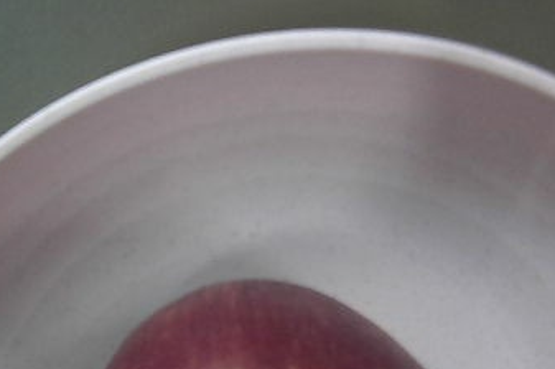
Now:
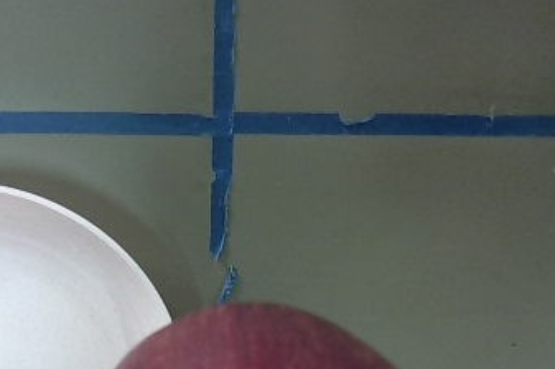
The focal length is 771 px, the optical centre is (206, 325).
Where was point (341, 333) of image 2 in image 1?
moved
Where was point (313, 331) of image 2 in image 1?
moved
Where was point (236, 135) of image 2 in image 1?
out of view
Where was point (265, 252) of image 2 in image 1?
out of view
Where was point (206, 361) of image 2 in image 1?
moved
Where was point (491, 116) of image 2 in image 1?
out of view
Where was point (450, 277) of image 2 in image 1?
out of view
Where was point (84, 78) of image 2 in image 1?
out of view
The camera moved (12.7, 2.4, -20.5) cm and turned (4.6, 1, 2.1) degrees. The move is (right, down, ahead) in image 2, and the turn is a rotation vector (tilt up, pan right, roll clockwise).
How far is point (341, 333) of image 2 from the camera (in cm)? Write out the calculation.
Match in image 1: it moved, so can't triangulate
Depth by eye ~ 14.4 cm
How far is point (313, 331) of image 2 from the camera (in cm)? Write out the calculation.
Match in image 1: it moved, so can't triangulate
Depth by eye ~ 13.8 cm
